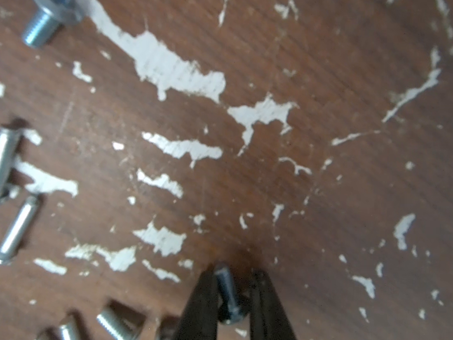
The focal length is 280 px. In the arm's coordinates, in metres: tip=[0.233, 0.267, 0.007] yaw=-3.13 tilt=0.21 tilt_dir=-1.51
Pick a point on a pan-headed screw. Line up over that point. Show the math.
Pan-headed screw: at (235, 307)
Spot straight below the gripper: (232, 289)
Gap right in the image ≈ 0.001 m
Gap up in the image ≈ -0.003 m
Image right, in the arm's axes = (cos(yaw), sin(yaw)) = (cos(-3.13), sin(-3.13)) = (-1.000, -0.012)
Image up, in the arm's axes = (-sin(yaw), cos(yaw)) = (0.012, -1.000)
Move = gap right × image right + gap up × image up = 0.001 × (-1.000, -0.012) + (-0.003) × (0.012, -1.000) = (-0.001, 0.003) m
New position = tip + move = (0.233, 0.267) + (-0.001, 0.003) = (0.232, 0.270) m
Length of the move = √((-0.001)² + 0.003²) = 0.003 m
Lined up before the move (within 0.02 m)? 0.003 < 0.02, so yes
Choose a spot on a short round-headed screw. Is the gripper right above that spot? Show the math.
Short round-headed screw: at (125, 333)
Spot straight below the gripper: (232, 289)
Gap right in the image ≈ -0.037 m
Gap up in the image ≈ -0.015 m
Image right, in the arm's axes = (cos(yaw), sin(yaw)) = (cos(-3.13), sin(-3.13)) = (-1.000, -0.012)
Image up, in the arm's axes = (-sin(yaw), cos(yaw)) = (0.012, -1.000)
Move = gap right × image right + gap up × image up = -0.037 × (-1.000, -0.012) + (-0.015) × (0.012, -1.000) = (0.037, 0.015) m
New position = tip + move = (0.233, 0.267) + (0.037, 0.015) = (0.270, 0.282) m
Length of the move = √(0.037² + 0.015²) = 0.040 m
Lined up (within 0.02 m)? 0.040 ≥ 0.02, so no
